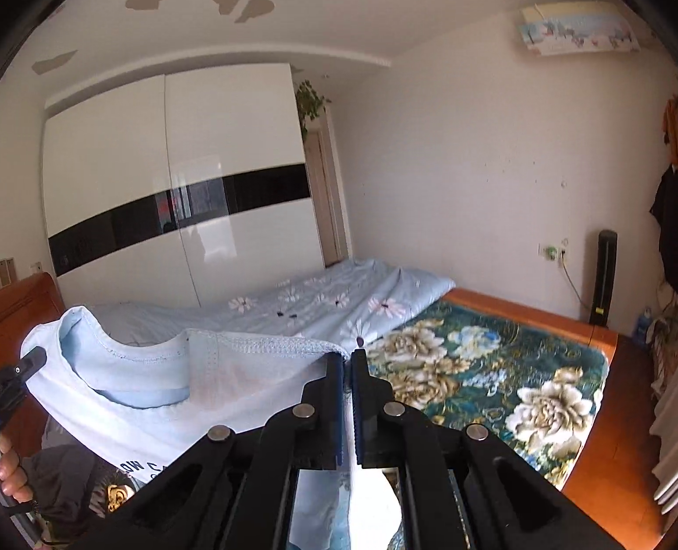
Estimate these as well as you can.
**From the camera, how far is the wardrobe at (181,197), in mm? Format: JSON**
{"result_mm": 1576}

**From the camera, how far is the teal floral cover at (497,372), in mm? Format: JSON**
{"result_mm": 655}

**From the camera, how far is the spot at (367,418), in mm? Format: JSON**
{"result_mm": 79}

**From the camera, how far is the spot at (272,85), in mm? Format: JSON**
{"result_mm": 1710}

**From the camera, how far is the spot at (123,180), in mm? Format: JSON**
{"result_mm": 1309}

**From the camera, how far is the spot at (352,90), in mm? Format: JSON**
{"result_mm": 2778}

